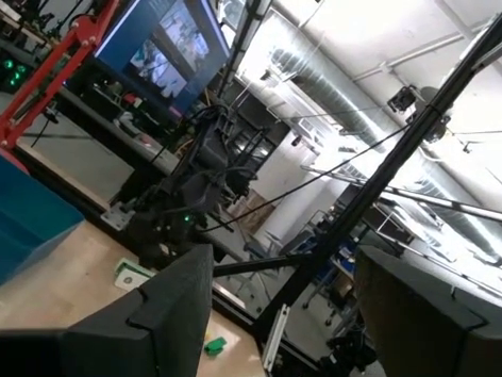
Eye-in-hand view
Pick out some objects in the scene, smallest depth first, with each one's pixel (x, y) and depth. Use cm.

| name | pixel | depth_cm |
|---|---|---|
| green plastic piece | [214, 347] | 59.1 |
| computer monitor | [167, 51] | 119.2 |

